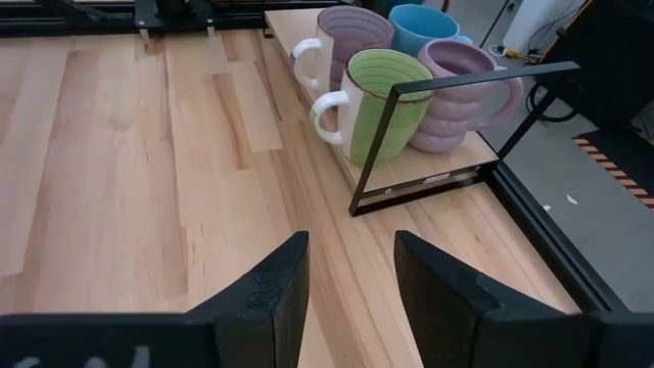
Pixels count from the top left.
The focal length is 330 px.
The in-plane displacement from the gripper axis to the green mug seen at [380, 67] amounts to 1.8 inches right and 2.0 inches up.
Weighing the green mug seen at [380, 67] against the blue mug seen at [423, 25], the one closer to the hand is the green mug.
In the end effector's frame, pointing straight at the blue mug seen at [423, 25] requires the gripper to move up.
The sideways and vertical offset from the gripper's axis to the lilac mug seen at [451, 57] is 5.1 inches right and 2.4 inches up.
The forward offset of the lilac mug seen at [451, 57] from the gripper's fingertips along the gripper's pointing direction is 11.7 inches.
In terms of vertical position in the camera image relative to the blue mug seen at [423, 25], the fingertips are further down.
